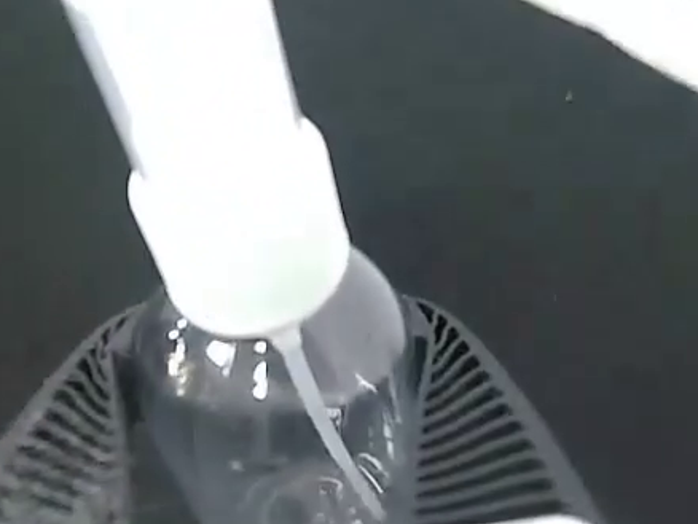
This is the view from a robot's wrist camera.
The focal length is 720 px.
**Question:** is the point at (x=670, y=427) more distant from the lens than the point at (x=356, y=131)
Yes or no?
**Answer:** No

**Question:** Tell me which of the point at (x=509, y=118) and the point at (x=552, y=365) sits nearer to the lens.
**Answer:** The point at (x=552, y=365)

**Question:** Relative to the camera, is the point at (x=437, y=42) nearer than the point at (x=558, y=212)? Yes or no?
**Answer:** No

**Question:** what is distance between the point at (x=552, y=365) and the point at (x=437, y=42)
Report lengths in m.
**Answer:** About 0.161 metres

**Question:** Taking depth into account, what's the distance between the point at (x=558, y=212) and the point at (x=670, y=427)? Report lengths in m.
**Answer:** About 0.085 metres

